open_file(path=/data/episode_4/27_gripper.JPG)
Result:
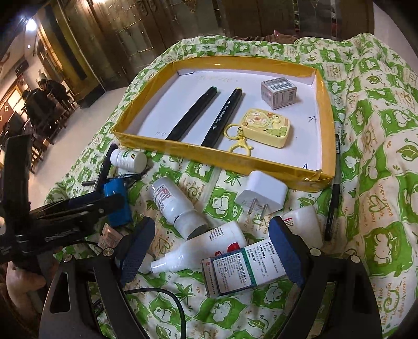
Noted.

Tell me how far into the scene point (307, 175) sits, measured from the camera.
0.132 m
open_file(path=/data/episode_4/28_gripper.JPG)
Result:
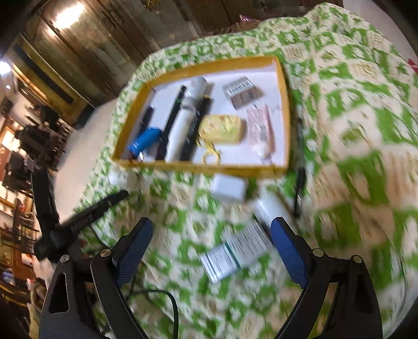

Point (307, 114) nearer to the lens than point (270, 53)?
yes
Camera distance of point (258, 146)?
0.201 m
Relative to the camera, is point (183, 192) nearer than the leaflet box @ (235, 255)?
no
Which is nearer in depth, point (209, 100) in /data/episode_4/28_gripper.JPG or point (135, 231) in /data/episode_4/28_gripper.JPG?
point (135, 231) in /data/episode_4/28_gripper.JPG
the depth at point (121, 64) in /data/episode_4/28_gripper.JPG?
1.192 m
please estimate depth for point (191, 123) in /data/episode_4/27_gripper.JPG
0.239 m
